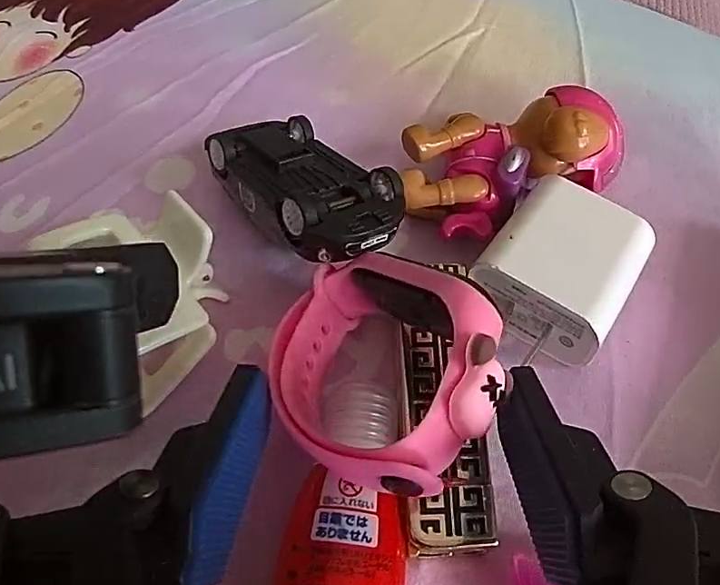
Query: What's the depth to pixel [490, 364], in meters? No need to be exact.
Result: 0.10 m
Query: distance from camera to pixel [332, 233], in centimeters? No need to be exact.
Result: 14 cm
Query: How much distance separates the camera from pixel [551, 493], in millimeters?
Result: 81 mm
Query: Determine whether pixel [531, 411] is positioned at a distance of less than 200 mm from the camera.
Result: yes
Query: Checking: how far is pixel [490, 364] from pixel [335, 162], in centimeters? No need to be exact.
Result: 8 cm
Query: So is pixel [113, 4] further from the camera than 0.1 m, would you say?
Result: yes
